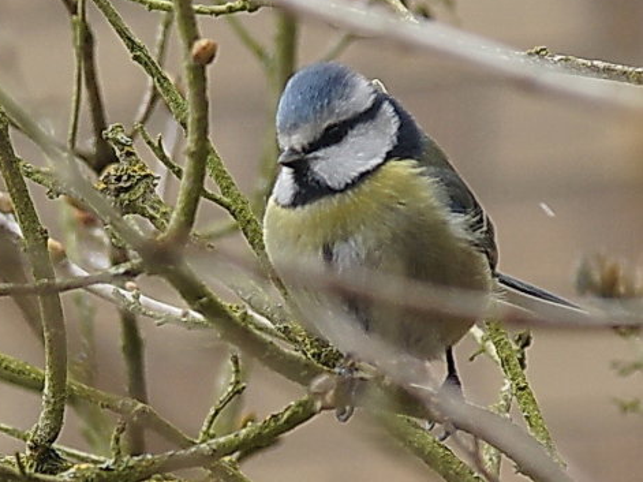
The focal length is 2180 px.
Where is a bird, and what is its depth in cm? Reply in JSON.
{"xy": [376, 223], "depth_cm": 49.0}
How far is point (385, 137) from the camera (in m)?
0.520
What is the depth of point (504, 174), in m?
0.684
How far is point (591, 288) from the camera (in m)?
0.471
